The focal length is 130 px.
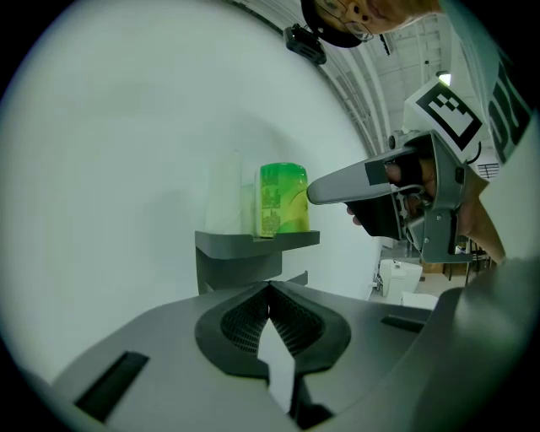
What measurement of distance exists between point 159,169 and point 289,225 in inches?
7.68

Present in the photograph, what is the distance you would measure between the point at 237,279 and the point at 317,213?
0.929 ft

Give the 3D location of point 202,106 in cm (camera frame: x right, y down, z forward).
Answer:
(-12.2, -19.4, 16.9)

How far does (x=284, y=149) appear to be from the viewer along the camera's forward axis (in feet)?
0.97

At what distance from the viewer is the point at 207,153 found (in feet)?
0.59

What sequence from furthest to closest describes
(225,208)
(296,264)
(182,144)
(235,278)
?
1. (296,264)
2. (235,278)
3. (182,144)
4. (225,208)

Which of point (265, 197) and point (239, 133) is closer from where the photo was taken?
point (265, 197)

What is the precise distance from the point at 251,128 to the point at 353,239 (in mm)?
673

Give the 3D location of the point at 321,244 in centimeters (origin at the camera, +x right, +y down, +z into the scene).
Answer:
(15.9, 9.0, 37.4)

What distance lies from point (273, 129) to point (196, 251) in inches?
12.14

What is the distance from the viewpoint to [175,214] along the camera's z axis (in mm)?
149

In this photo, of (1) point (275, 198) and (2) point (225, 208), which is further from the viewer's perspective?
(1) point (275, 198)

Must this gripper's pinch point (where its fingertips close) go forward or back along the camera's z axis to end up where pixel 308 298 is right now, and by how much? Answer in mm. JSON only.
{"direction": "back", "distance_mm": 39}

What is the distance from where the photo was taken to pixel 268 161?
0.26m

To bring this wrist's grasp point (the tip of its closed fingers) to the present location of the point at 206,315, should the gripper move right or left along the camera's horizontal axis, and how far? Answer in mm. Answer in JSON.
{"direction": "left", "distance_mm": 41}

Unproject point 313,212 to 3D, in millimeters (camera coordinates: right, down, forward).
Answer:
(123, -9, 355)

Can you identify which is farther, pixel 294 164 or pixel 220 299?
pixel 294 164

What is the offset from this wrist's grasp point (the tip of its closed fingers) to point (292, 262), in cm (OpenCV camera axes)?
(4.3, 5.9, 17.8)

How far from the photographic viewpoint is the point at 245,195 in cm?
22.4

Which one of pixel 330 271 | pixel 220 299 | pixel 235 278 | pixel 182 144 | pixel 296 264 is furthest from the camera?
pixel 330 271

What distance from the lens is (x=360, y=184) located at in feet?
0.29

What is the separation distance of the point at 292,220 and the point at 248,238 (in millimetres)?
75

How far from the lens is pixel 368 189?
3.35 inches

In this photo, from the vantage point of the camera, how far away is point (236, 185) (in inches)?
5.49

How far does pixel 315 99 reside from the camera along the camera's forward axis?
493 mm

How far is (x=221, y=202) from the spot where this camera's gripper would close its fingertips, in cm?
9.3

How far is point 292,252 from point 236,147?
254mm
